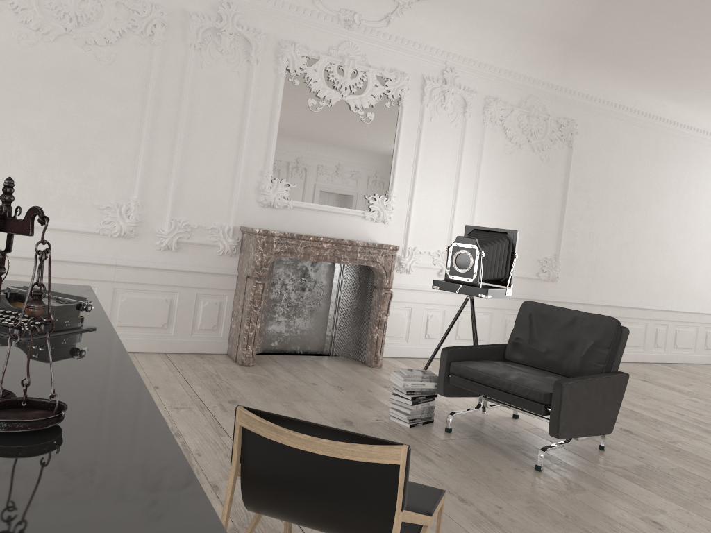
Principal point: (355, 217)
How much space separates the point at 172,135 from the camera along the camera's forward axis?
5.58 metres

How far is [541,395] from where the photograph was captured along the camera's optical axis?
3.83 meters

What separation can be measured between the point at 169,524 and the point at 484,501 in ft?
9.10

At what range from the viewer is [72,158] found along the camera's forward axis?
521 cm

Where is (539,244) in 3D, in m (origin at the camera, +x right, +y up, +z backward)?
(2.30, -0.34, -7.70)

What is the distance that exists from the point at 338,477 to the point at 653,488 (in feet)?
9.47

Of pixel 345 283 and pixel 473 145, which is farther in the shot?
pixel 473 145

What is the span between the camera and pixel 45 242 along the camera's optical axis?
3.99ft

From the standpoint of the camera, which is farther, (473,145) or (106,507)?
(473,145)

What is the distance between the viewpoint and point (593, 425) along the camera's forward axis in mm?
4050

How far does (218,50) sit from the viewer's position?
573 centimetres

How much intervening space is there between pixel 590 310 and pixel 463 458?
4.90 meters

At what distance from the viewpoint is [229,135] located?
582 cm

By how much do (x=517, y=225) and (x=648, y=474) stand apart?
151 inches

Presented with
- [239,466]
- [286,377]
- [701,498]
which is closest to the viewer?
[239,466]

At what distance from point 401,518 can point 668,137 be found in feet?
27.8

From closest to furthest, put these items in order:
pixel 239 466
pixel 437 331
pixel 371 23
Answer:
1. pixel 239 466
2. pixel 371 23
3. pixel 437 331

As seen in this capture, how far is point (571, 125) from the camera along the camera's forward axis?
7787 millimetres

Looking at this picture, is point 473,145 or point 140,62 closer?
point 140,62

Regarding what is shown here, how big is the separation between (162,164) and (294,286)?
5.92ft

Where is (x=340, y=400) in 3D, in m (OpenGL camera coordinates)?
(-0.12, -1.44, -4.84)

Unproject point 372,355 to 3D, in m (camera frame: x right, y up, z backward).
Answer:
(0.17, -1.39, -6.15)

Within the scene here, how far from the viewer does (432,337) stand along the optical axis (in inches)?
275
